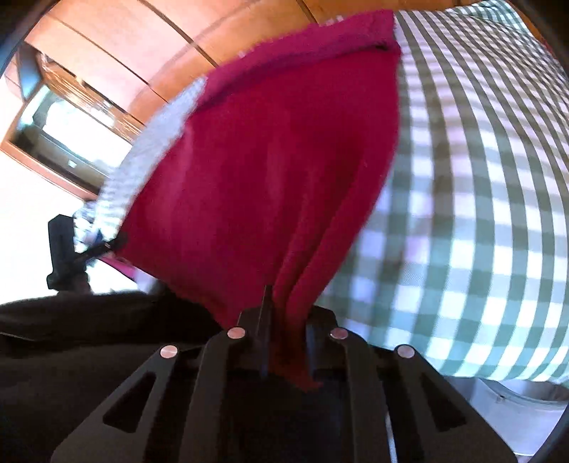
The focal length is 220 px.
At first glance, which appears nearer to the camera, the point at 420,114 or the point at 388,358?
the point at 388,358

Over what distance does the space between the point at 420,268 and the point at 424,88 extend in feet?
0.617

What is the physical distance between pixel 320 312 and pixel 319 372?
0.032 metres

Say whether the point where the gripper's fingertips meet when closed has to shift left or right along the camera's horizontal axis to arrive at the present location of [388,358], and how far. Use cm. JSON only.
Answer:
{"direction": "right", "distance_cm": 3.9}

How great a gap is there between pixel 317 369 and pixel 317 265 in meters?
0.054

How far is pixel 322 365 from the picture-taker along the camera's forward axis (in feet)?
0.211

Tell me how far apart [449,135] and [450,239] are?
89 millimetres

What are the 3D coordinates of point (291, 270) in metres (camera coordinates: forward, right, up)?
(0.117, 0.005, -0.019)

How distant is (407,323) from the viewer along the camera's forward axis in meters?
0.127

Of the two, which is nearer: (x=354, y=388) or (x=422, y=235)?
(x=354, y=388)

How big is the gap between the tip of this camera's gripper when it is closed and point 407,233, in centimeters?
9.5

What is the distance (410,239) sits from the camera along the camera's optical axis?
0.132 meters

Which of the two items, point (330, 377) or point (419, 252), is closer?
point (330, 377)

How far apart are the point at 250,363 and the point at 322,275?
0.055 meters

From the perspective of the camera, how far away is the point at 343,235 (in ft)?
0.365

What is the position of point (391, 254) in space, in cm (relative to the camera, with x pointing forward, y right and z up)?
(14.1, 7.8, -1.3)

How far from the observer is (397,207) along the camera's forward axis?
0.462 feet

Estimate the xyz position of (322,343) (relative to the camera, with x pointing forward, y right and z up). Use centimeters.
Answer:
(7.4, 1.5, -4.1)

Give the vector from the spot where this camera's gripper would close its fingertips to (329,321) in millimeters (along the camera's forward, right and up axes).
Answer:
(-42, 20, 0)

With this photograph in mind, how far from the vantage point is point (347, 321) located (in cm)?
15.6

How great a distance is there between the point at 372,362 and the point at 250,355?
1.70 inches

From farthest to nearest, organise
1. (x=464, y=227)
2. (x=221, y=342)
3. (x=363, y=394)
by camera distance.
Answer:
1. (x=464, y=227)
2. (x=221, y=342)
3. (x=363, y=394)

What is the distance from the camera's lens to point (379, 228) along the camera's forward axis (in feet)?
0.473

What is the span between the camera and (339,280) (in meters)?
0.165

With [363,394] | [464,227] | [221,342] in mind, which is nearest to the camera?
[363,394]

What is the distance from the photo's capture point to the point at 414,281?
131mm
